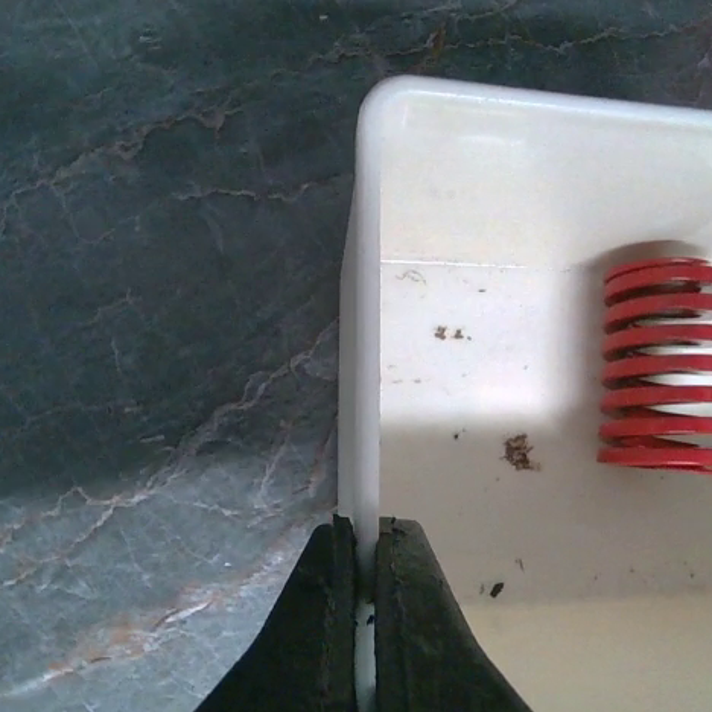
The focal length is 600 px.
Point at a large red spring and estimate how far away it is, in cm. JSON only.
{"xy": [661, 300], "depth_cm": 15.1}
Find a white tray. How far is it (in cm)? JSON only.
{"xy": [671, 601], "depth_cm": 16.7}
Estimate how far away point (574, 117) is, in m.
0.10
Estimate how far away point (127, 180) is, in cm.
14.7
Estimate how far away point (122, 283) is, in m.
0.14
